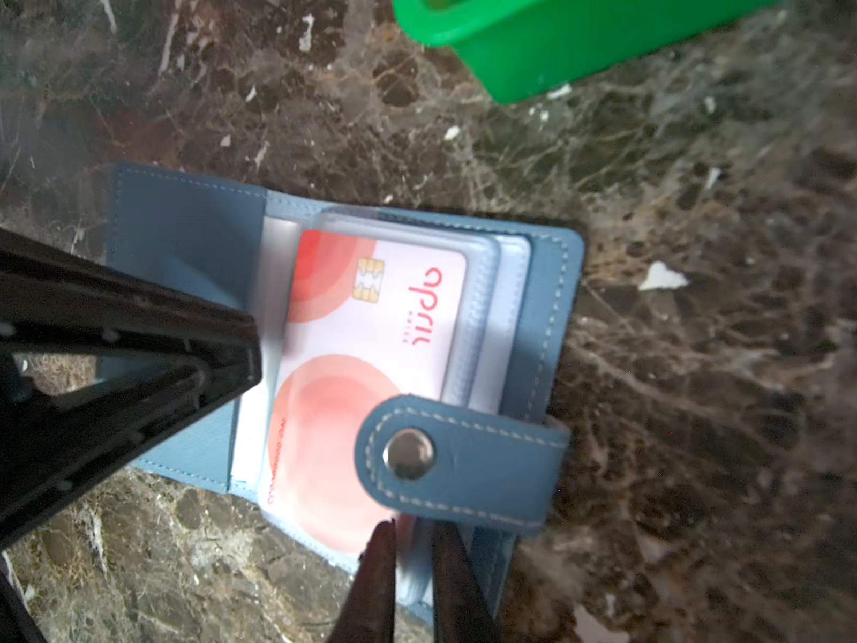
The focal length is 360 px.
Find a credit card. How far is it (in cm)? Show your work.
Pixel: (374, 293)
Endpoints: (332, 550), (385, 241)
Apparent span = sqrt((385 - 332)^2 + (550 - 241)^2) = 314 px
Actual span: about 8.1 cm
Distance from the camera = focal length * actual span / apparent span = 360 * 8.1 / 314 = 9.3 cm
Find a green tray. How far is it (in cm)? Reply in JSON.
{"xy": [527, 45], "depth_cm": 7.3}
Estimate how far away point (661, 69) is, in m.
0.083
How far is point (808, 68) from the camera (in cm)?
7.2
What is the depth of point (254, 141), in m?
0.142
